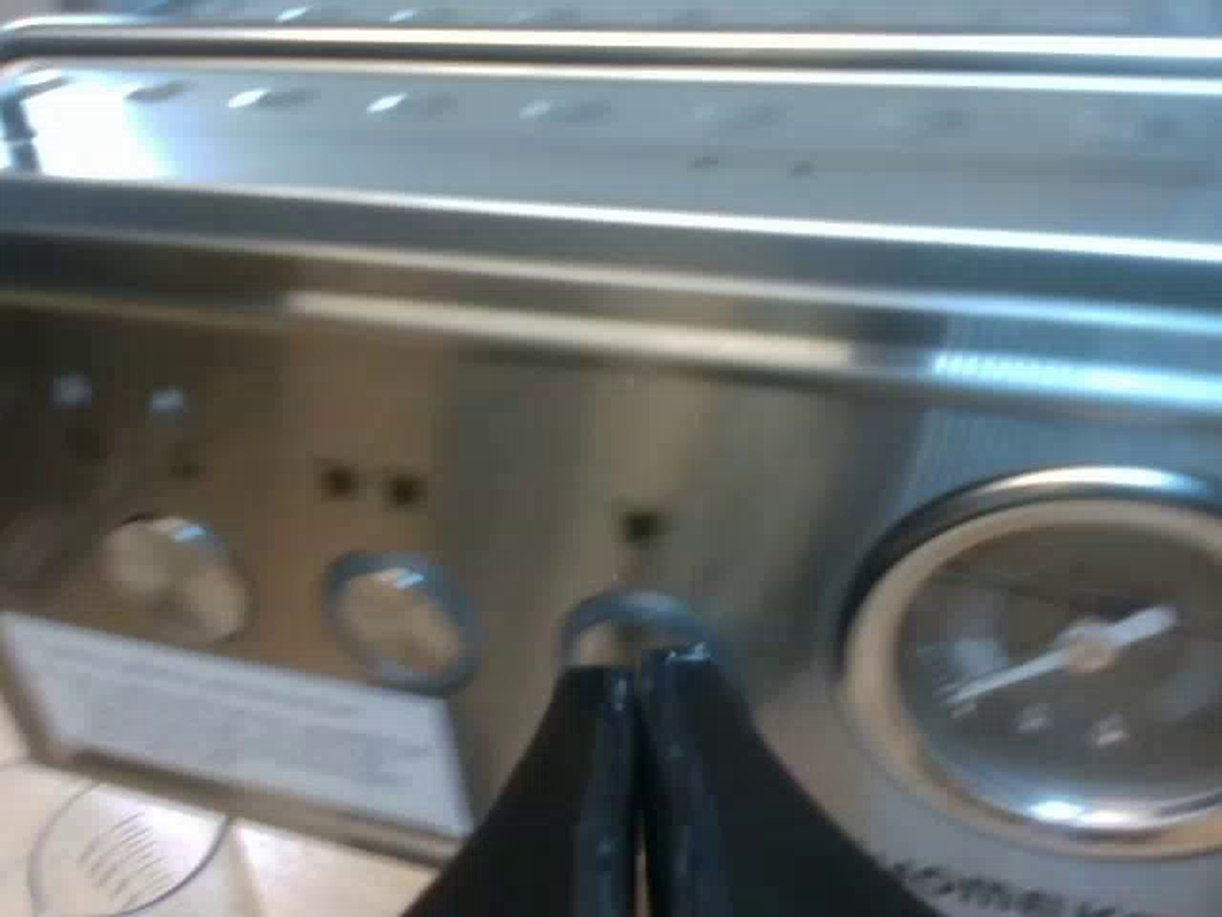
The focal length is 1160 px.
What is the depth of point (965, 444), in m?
0.10
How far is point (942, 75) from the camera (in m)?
0.11
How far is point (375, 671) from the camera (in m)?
0.14
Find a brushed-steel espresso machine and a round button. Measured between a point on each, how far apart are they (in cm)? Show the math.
Brushed-steel espresso machine: pixel (413, 339), depth ≈ 11.2 cm
Round button: pixel (401, 619), depth ≈ 13.5 cm
Gap across the image ≈ 3.0 cm
Depth gap = 13.5 - 11.2 = 2.3 cm
Total distance = √(gap across the image² + depth gap²) = √(3.0² + 2.3²) = 3.8 cm
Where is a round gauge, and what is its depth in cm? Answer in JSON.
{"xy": [1033, 654], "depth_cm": 11.4}
